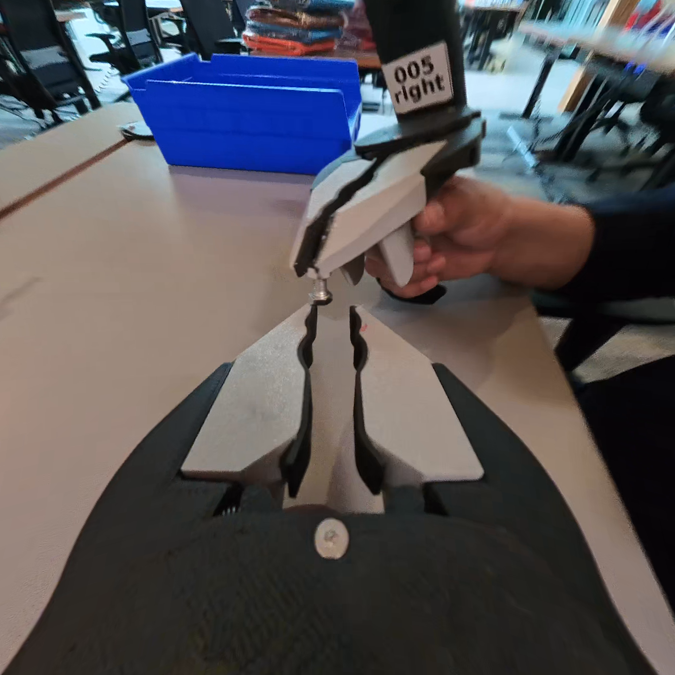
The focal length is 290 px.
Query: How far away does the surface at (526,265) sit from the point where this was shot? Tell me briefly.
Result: I'd estimate 27.2 cm.
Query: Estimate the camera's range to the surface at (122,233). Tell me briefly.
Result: Depth: 32.5 cm.
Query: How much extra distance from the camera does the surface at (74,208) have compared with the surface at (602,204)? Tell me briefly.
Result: The surface at (74,208) is 6.9 cm farther back.
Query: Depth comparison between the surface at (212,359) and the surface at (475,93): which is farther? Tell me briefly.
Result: The surface at (475,93) is the farther one.
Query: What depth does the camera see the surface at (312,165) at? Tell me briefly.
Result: 41.8 cm or so.
